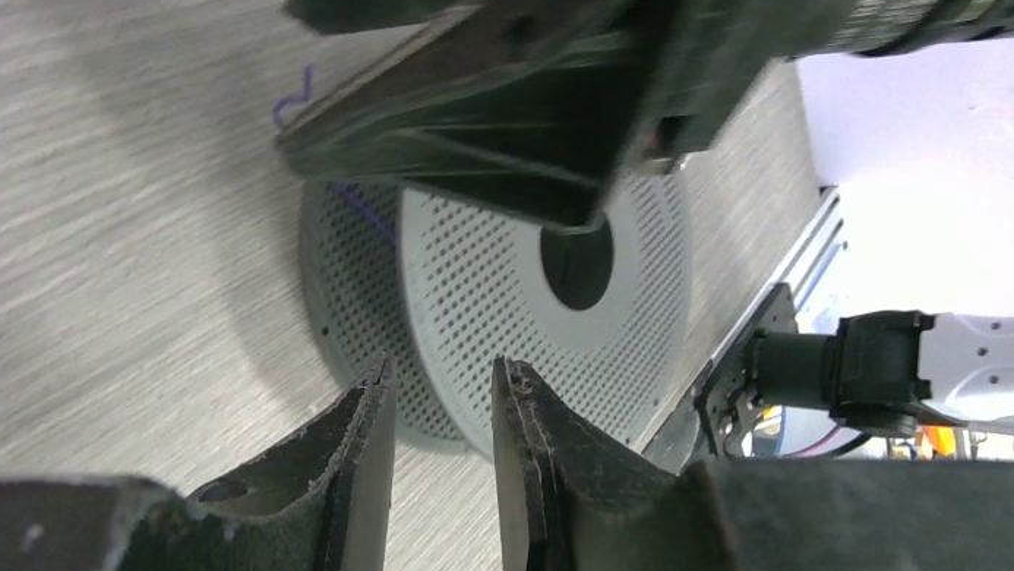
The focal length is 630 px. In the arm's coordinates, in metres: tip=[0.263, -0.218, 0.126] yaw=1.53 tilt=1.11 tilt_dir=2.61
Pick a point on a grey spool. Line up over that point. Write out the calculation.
Grey spool: pixel (489, 312)
Going straight down, the gripper lands at: (238, 347)
Offset right in the picture ≈ 0.066 m
Offset up in the picture ≈ 0.013 m
Picture right, in the arm's axes = (cos(yaw), sin(yaw)) = (cos(1.53), sin(1.53)) = (0.041, 0.999)
Picture up, in the arm's axes = (-sin(yaw), cos(yaw)) = (-0.999, 0.041)
Move = offset right · picture right + offset up · picture up = 0.066 · (0.041, 0.999) + 0.013 · (-0.999, 0.041) = (-0.010, 0.066) m
Goal = tip + move = (0.263, -0.218) + (-0.010, 0.066) = (0.253, -0.152) m
Length of the move = √((-0.010)² + 0.066²) = 0.067 m
Lined up already (within 0.02 m)? 0.067 ≥ 0.02, so no
